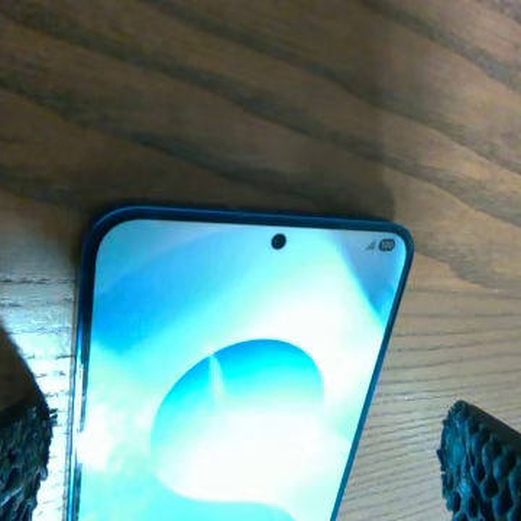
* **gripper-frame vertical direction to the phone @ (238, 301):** up
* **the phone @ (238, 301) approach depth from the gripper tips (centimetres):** 1.4
